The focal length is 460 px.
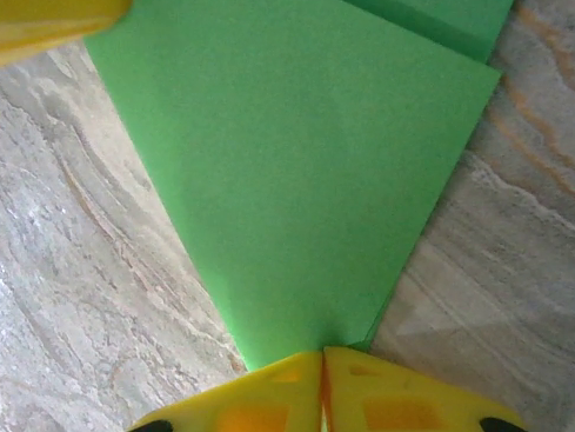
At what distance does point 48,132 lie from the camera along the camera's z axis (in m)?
0.118

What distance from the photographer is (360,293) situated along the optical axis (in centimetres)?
8.4

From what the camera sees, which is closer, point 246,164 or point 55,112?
point 246,164

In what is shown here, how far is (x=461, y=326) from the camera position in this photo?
3.03 inches

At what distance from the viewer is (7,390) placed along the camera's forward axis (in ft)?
0.588

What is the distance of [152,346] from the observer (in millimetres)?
124

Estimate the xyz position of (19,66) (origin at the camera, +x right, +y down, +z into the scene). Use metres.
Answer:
(-0.065, -0.037, 0.115)

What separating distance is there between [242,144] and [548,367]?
0.208ft

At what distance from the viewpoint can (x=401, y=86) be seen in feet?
0.220

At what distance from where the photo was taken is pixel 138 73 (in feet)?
0.293

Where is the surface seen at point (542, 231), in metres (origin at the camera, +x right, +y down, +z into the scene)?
(0.038, 0.002, 0.065)

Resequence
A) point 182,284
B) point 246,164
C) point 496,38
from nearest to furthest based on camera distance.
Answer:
point 496,38 < point 246,164 < point 182,284

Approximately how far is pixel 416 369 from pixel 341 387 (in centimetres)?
1.9

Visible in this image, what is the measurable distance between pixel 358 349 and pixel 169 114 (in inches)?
2.28

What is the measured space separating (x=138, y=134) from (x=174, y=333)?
1.98 inches

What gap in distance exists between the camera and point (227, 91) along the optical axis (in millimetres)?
81

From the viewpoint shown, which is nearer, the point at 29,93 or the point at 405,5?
the point at 405,5

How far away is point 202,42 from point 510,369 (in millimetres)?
76

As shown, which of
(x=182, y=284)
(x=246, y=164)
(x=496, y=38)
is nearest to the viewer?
(x=496, y=38)

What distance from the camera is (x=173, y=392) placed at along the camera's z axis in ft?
0.414

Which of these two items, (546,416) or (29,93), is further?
(29,93)

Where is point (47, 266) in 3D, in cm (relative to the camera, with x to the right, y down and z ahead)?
(-6.9, 1.4, 13.8)

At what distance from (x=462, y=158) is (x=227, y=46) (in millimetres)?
43
